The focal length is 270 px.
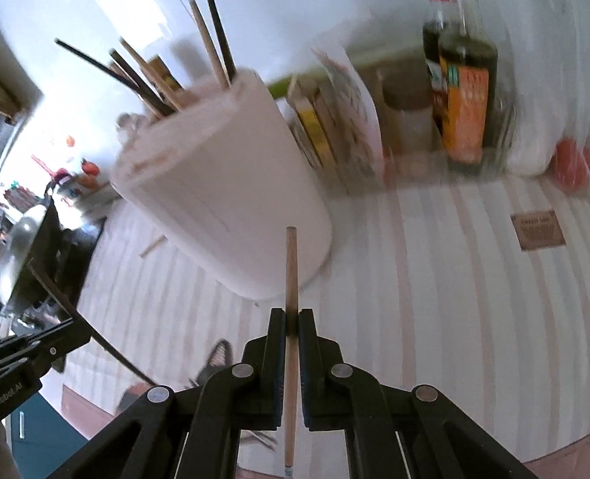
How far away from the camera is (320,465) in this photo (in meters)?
0.20

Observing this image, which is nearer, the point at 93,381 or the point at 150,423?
the point at 150,423

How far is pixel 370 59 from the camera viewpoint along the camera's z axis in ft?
0.95

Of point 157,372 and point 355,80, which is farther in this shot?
point 157,372

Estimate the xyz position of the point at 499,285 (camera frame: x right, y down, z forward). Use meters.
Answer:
(0.220, 0.047, 0.230)

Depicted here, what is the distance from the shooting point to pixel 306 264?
0.948 ft

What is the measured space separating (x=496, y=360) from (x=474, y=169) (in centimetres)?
23.3

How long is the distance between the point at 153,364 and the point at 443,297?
1.261 feet

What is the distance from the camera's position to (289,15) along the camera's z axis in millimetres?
270

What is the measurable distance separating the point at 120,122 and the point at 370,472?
50.8cm

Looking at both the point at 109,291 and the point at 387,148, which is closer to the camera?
the point at 387,148

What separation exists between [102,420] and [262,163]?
475mm

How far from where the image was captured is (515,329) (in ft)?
0.66

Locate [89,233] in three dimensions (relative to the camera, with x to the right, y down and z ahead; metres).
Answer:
(-0.551, -0.021, 0.582)

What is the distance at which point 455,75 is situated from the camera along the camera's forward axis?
0.661ft

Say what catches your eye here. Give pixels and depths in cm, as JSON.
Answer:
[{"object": "pale chopstick", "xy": [292, 274], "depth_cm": 14.1}]

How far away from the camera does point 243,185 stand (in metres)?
0.19

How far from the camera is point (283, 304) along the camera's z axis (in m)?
0.31
